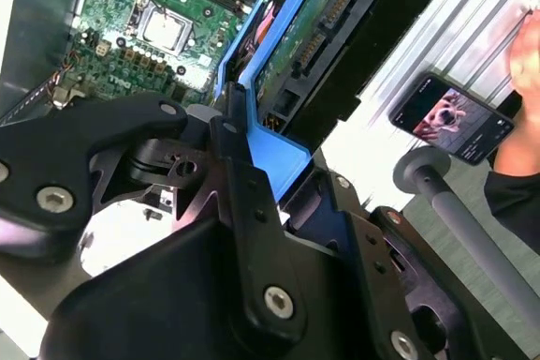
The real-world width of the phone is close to 7.9 cm.
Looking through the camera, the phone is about 47.3 cm away.
